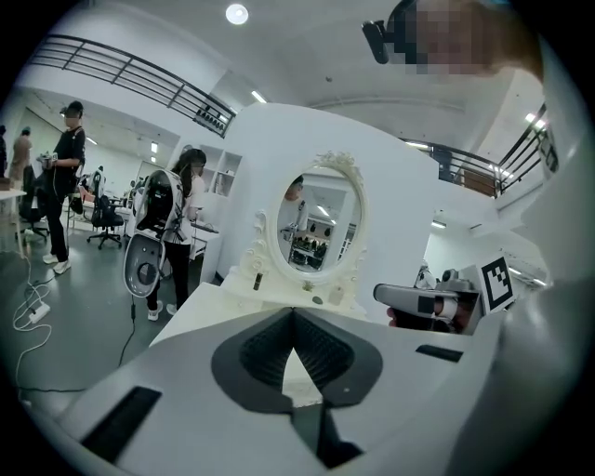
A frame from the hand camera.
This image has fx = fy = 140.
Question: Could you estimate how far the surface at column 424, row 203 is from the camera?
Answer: Approximately 0.82 metres.

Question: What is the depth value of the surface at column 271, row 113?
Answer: It's 1.93 metres away.

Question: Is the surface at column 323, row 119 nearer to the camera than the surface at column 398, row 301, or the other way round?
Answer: The surface at column 398, row 301, it seems.

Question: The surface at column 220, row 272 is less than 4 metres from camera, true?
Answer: yep

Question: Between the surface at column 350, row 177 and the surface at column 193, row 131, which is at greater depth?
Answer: Farther: the surface at column 193, row 131

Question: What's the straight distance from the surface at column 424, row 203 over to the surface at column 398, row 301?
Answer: Looks like 1.13 metres.

